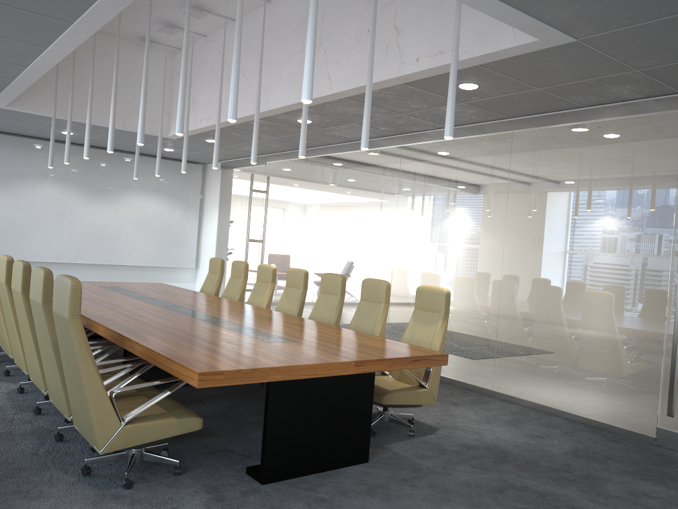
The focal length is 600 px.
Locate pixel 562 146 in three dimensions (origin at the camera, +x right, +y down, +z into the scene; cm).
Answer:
(259, -125, 693)

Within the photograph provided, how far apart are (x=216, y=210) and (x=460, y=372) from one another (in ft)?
26.1

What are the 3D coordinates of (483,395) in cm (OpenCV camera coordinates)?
(183, 178, 754)

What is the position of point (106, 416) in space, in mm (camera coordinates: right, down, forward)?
(-1518, 1057, 3888)

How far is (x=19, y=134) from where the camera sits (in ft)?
39.0

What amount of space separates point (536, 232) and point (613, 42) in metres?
2.82

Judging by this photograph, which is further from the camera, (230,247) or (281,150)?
(230,247)

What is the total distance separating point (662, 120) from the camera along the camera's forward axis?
6.05 m

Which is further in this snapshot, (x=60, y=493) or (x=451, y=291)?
(x=451, y=291)

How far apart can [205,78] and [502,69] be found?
5579 mm

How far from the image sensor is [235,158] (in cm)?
1305

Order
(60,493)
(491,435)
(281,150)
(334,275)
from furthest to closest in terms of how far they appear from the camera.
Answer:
(281,150)
(334,275)
(491,435)
(60,493)

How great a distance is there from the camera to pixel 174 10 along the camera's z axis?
868 centimetres

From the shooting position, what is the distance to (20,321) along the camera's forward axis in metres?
5.35

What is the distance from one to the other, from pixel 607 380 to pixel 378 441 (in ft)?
8.86

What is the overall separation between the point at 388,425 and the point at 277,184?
22.5ft

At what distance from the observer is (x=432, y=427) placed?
5992 millimetres

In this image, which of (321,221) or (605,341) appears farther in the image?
(321,221)

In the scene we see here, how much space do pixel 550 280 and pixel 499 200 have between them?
1249mm

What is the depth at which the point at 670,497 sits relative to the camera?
4597 mm

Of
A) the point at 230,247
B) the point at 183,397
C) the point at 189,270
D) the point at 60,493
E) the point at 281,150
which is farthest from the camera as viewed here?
the point at 189,270

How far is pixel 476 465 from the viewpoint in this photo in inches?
196

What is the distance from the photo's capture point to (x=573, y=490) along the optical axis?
4.60 m
